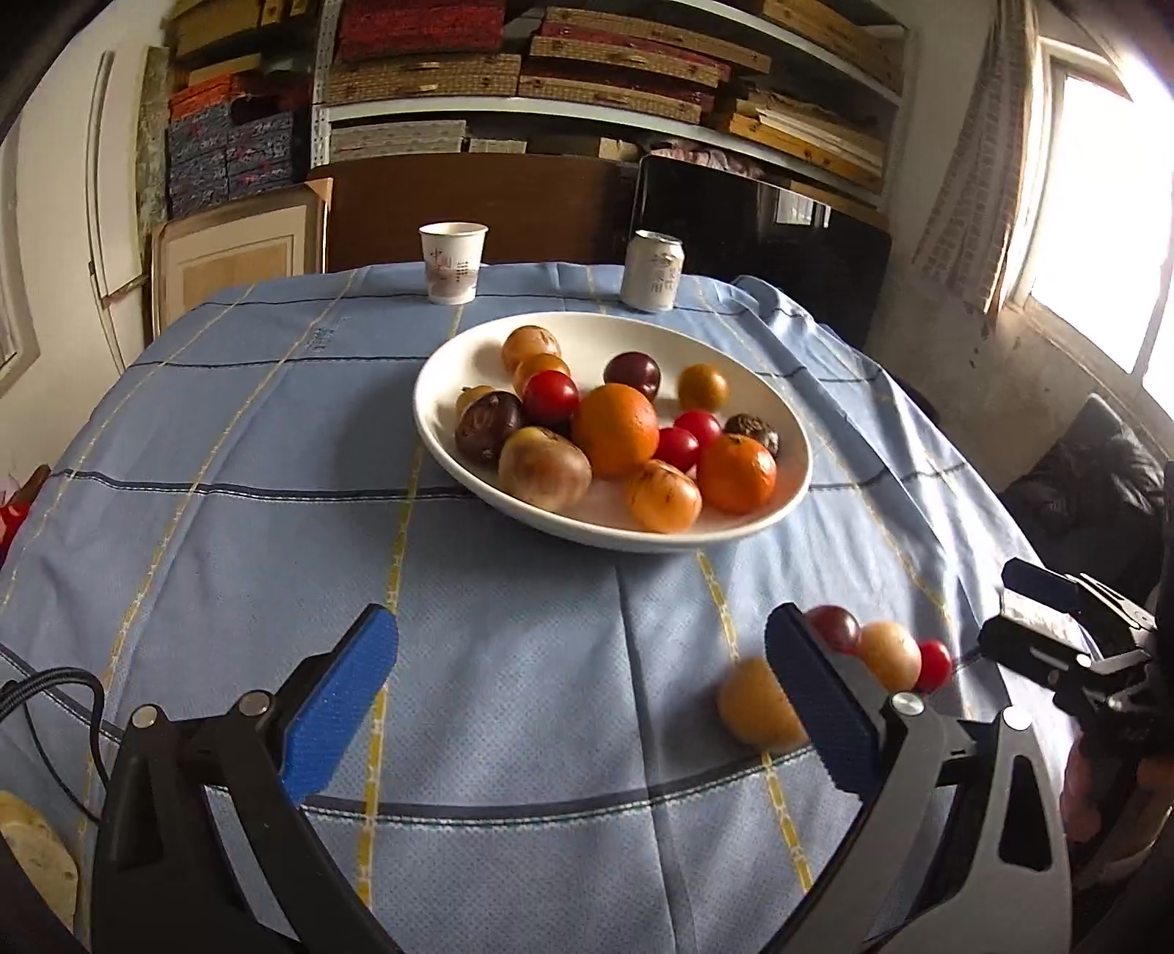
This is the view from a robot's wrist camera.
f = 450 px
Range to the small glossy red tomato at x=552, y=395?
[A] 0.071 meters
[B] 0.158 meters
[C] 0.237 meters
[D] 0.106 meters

[C]

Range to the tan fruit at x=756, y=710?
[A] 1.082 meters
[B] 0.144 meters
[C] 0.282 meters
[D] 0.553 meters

[B]

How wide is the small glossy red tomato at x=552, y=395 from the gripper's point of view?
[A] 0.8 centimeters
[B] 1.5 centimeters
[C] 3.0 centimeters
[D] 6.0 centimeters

[C]

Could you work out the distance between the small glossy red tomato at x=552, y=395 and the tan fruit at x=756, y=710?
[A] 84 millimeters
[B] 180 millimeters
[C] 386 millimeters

[B]

